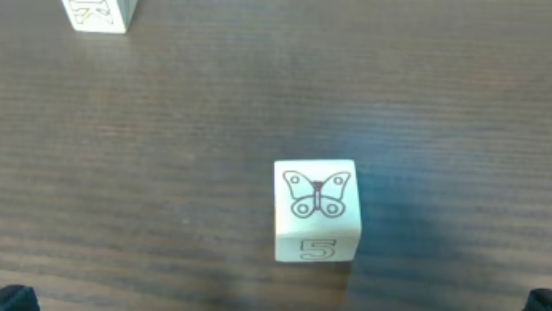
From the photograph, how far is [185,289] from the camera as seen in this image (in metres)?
0.201

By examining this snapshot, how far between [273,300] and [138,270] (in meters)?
0.054

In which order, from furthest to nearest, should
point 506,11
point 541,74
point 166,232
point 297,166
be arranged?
point 506,11 → point 541,74 → point 166,232 → point 297,166

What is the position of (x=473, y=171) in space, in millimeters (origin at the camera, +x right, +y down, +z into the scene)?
(86, 7, 228)

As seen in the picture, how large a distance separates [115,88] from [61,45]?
0.044 metres

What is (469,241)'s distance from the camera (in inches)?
8.30

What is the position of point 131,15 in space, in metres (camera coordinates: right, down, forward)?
(-0.078, -0.076, 0.276)

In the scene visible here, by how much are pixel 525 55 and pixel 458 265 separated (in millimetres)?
124

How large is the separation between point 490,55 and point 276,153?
125mm

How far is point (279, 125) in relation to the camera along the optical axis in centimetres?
24.0

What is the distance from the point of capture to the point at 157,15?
0.914 ft

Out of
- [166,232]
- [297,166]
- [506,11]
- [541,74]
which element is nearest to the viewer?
[297,166]

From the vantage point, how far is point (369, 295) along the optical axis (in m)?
0.199

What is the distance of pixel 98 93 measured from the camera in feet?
0.822

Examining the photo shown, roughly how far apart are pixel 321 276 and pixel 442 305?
47 mm

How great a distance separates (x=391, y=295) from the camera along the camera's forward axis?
0.199 metres

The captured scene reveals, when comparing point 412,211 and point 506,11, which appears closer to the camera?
point 412,211

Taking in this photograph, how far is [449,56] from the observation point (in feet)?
0.860

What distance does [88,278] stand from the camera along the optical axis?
0.203 metres

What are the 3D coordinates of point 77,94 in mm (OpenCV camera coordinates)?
(-97, -30, 250)

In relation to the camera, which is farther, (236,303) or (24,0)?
(24,0)

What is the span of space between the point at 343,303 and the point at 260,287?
1.26 inches

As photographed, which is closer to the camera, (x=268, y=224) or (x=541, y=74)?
(x=268, y=224)
